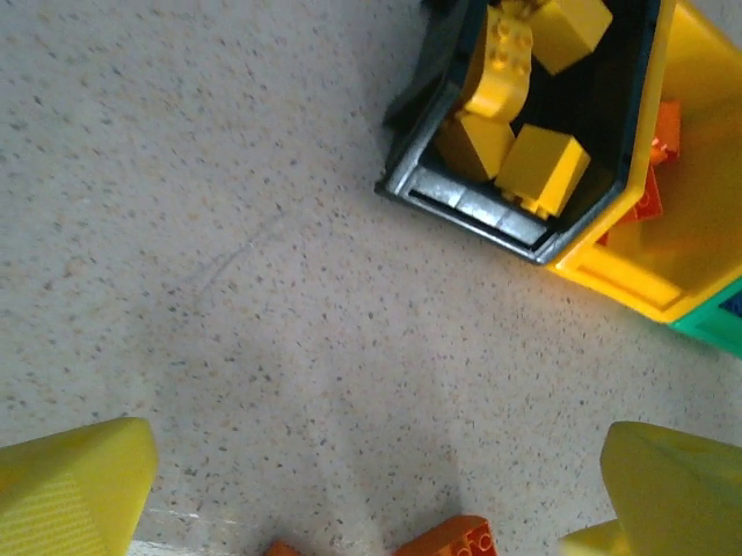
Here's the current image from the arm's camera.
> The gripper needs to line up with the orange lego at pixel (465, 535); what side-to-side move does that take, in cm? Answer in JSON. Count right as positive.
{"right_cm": 5.1}
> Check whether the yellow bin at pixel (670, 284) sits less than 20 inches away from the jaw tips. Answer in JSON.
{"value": true}
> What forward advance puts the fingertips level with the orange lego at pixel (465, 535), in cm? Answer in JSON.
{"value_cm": 9.4}
